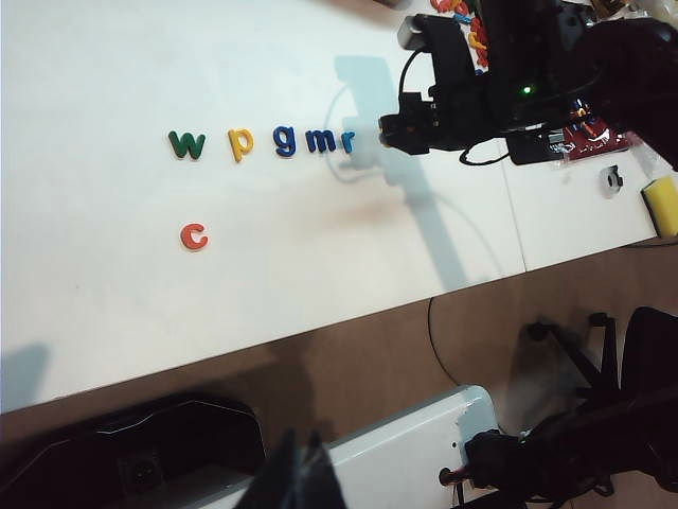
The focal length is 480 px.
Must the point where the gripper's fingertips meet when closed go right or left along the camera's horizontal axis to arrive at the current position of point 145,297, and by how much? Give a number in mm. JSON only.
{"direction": "left", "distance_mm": 165}

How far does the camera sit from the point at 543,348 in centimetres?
191.2

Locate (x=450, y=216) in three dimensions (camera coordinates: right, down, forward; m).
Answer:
(0.136, -0.052, 0.636)

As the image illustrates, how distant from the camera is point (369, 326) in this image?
148.5 centimetres

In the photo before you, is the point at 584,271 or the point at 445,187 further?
the point at 584,271

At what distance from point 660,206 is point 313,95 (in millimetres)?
730

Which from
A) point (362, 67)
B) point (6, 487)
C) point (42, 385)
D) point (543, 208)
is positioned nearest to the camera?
point (42, 385)

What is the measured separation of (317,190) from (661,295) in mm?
2579

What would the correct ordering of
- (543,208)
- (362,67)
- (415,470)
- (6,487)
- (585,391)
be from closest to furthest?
(415,470) → (362,67) → (543,208) → (6,487) → (585,391)

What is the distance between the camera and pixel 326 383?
4.508ft

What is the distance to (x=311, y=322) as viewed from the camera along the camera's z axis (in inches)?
19.61

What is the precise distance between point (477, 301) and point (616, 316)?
0.906 meters

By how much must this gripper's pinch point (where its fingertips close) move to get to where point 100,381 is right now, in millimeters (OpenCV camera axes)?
(-190, 63, 294)

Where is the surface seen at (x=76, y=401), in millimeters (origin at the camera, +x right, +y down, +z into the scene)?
(-583, 313, 1039)

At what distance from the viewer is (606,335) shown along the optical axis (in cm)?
193.8

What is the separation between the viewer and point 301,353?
1347 millimetres

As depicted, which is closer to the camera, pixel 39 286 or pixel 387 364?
pixel 39 286

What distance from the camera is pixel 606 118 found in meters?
0.343

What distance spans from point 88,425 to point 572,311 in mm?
1826

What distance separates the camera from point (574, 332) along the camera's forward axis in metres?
2.039

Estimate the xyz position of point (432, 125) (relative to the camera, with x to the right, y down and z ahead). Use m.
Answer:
(0.081, -0.125, 0.461)

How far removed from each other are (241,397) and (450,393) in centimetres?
76.1

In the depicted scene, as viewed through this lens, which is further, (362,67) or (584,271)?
(584,271)

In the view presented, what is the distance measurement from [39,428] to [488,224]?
979 mm

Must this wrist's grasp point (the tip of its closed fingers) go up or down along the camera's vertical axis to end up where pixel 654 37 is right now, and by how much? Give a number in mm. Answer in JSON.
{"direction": "up", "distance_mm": 176}

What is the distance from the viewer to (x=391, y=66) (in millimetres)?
619

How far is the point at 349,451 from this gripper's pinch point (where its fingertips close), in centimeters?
44.8
